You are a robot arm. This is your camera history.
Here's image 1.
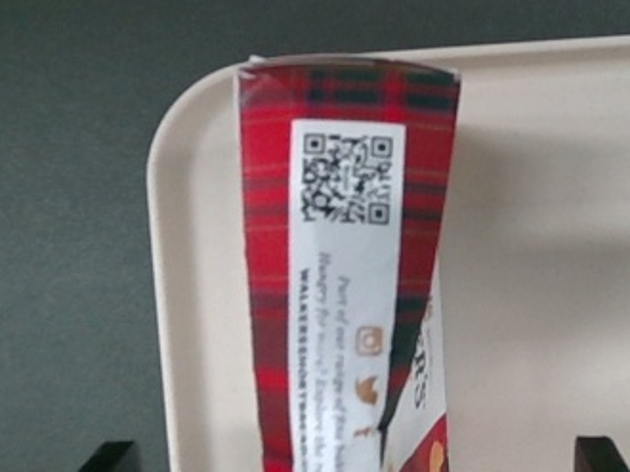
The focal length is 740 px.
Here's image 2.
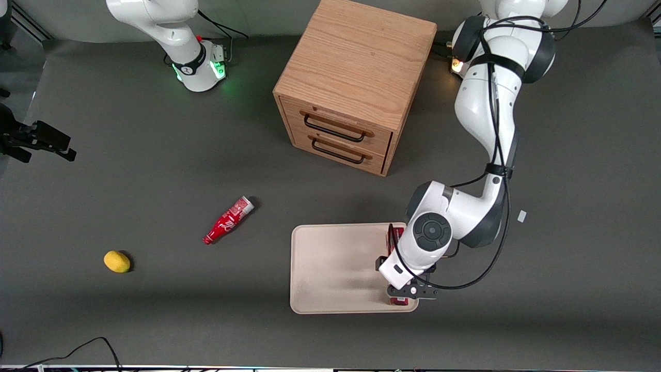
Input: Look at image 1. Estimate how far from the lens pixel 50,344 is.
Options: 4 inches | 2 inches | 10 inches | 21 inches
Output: 10 inches
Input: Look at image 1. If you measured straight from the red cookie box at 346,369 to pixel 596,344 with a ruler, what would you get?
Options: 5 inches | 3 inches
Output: 5 inches
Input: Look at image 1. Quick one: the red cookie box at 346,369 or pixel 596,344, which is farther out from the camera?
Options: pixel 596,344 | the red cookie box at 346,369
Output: pixel 596,344
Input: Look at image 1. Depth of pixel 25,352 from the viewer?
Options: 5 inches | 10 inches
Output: 10 inches
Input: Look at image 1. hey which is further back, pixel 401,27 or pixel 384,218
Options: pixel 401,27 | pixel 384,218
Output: pixel 401,27
